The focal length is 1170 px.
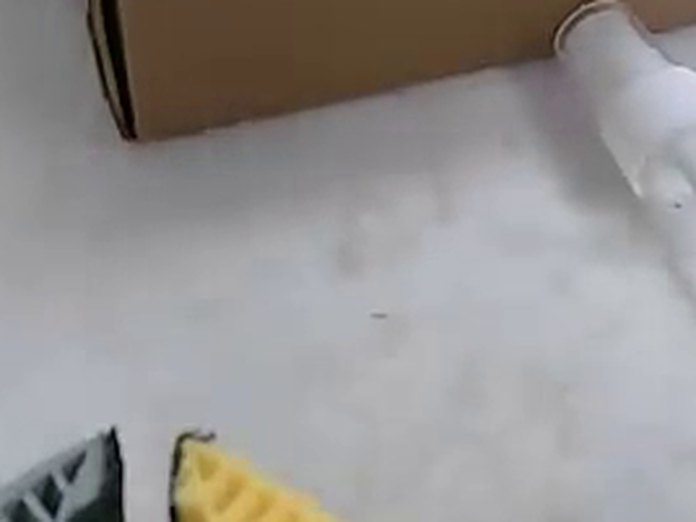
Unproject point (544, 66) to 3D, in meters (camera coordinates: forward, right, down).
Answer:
(0.267, 0.043, -0.044)

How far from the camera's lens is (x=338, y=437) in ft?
0.69

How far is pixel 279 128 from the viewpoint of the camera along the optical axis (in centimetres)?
25.2

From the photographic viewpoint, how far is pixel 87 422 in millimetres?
213

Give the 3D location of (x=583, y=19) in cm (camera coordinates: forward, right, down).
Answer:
(26.0, 5.0, -5.2)

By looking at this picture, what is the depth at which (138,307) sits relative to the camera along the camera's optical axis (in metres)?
0.23

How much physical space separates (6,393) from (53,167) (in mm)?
55

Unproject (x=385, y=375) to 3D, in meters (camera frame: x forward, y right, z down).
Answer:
(0.219, 0.007, 0.021)

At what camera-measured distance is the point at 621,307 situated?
229mm

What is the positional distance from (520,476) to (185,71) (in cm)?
10.6

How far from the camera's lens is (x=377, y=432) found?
21.2cm

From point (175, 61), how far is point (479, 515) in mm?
108

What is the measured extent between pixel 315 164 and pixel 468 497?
0.254 feet

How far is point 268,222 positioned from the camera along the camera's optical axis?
0.24 metres

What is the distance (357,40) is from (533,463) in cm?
9.5

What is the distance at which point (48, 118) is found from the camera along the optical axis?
10.00 inches

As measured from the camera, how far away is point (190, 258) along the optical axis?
0.762 ft

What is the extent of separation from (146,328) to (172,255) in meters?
0.02
